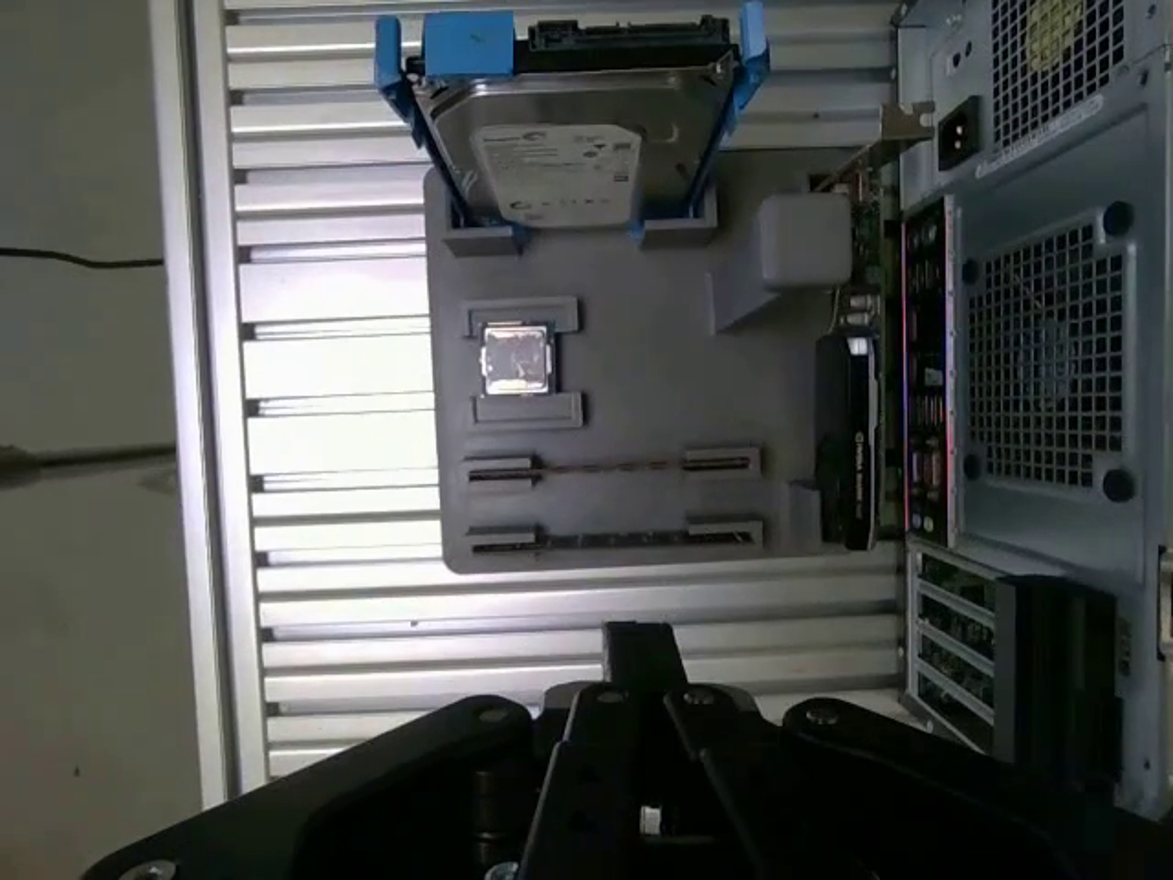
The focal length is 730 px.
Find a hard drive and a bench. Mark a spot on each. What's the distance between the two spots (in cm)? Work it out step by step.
Hard drive: at (559, 156), depth ≈ 26.8 cm
Bench: at (314, 624), depth ≈ 37.8 cm
Difference in the image plane ≈ 24.0 cm
Depth difference = 37.8 − 26.8 = 11.0 cm
Total distance = √(difference in the image plane² + depth difference²) = √(24.0² + 11.0²) = 26.4 cm
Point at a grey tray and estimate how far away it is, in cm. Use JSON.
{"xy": [642, 367], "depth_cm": 36.5}
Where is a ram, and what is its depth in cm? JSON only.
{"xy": [614, 466], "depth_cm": 36.6}
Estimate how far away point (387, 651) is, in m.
0.379
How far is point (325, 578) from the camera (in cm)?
37.7
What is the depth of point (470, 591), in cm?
37.8
